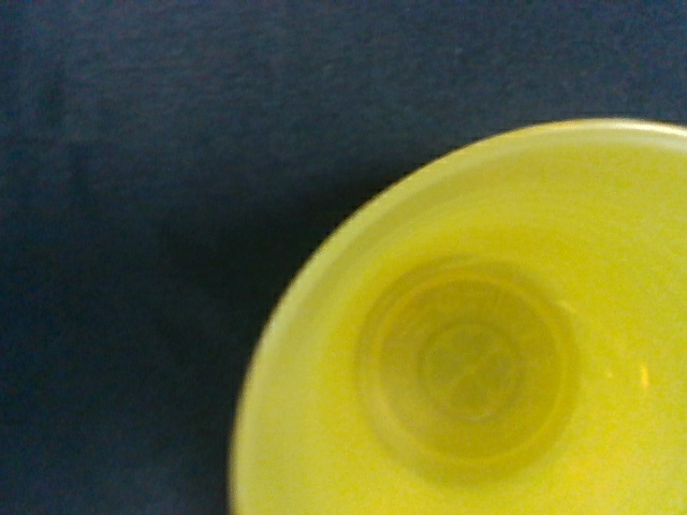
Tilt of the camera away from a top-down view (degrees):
1
